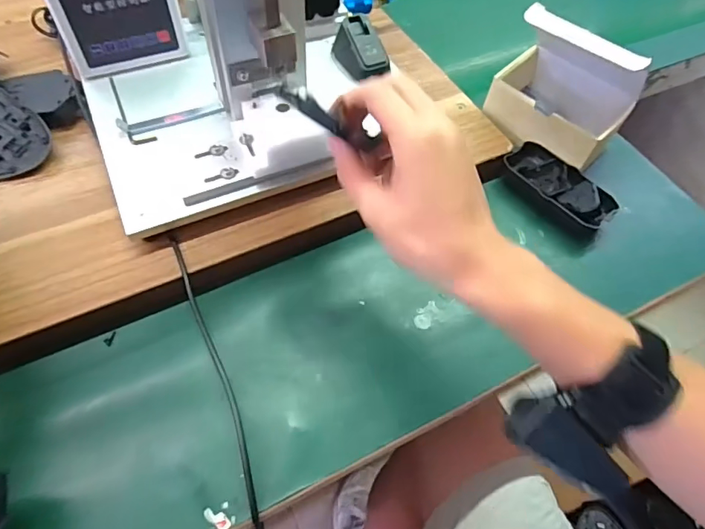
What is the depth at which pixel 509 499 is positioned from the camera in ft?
1.54

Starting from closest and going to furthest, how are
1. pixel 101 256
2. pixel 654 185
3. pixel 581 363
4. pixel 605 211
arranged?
pixel 581 363 < pixel 101 256 < pixel 605 211 < pixel 654 185

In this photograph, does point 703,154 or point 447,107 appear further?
point 703,154

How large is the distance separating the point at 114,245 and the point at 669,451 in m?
0.42

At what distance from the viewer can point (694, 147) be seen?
1.05 m

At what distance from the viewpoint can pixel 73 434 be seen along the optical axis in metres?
0.36

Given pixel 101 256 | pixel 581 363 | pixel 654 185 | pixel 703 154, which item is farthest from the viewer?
pixel 703 154

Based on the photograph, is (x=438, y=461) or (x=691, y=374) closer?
(x=691, y=374)

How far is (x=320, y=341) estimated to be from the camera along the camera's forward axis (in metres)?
0.41

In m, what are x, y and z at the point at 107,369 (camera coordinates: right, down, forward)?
(-0.190, 0.081, 0.388)

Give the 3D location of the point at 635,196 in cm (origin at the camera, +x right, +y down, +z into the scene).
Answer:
(29.6, -7.2, 51.4)

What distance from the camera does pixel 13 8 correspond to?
1.925 ft

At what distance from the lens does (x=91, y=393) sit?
38.0 centimetres

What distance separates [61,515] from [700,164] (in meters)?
1.25

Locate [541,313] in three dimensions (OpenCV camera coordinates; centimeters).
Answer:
(10.4, 2.7, 27.4)

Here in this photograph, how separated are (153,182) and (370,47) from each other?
25.1 centimetres

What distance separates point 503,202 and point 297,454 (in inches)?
11.95

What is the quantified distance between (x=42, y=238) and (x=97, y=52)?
0.20m

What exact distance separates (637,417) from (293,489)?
22.3 cm

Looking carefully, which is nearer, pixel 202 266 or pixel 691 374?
pixel 691 374

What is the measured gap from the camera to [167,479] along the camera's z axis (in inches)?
13.60

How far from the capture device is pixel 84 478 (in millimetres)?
345

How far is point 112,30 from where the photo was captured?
45.9 cm
